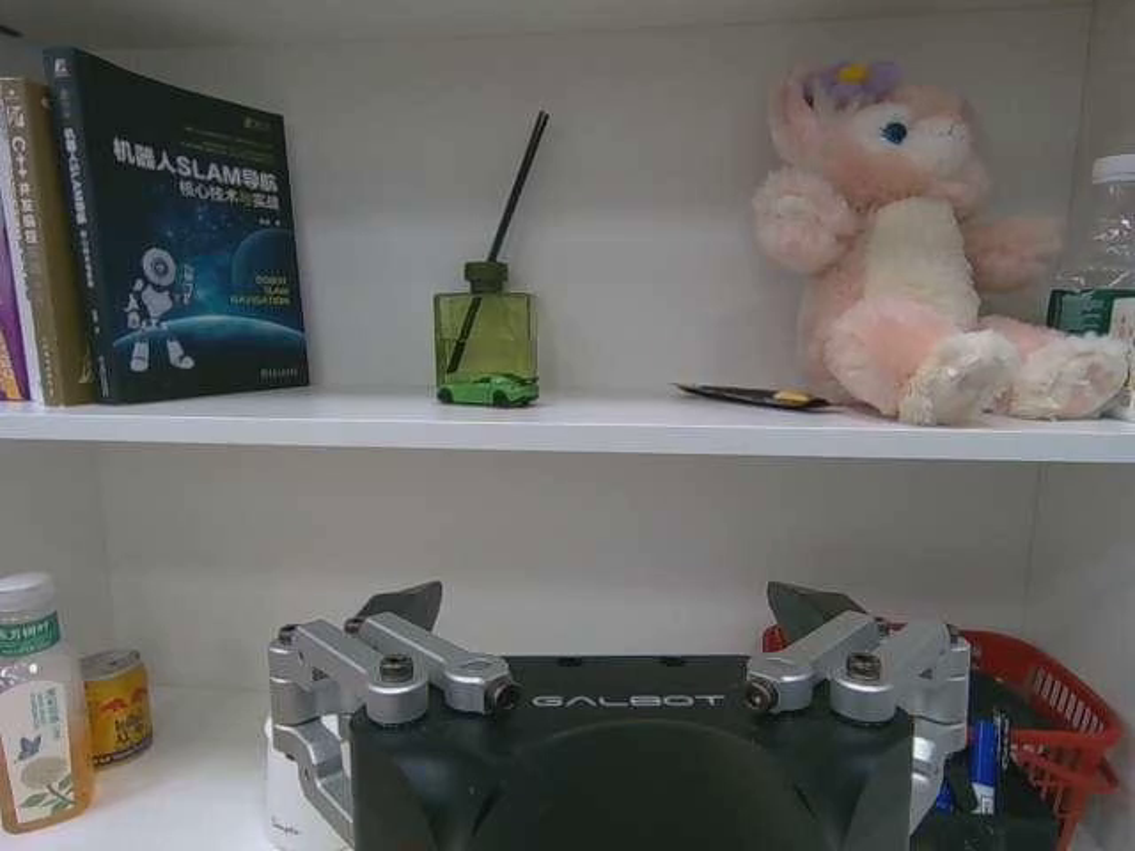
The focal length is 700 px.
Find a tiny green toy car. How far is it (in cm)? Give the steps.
Position in the image: (502, 390)
Edges: (438, 390), (538, 390)
Span in pixels = 538 − 438 = 100 px
Physical span ≈ 7.5 cm
Depth = focal length × physical span ÷ span in pixels = 700 × 7.5 ÷ 100 = 52.5 cm
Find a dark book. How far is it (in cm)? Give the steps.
Position in the image: (180, 190)
Edges: (74, 228), (290, 204)
Span in pixels = √((290 − 74)² + (228 − 204)²) = 217 px
Physical span ≈ 19.0 cm
Depth = focal length × physical span ÷ span in pixels = 700 × 19.0 ÷ 217 = 61.3 cm
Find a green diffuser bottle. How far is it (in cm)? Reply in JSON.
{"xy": [486, 323], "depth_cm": 63.2}
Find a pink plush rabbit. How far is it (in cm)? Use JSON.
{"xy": [869, 211], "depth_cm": 51.4}
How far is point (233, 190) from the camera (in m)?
0.610
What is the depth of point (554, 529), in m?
0.698
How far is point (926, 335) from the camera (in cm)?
42.3
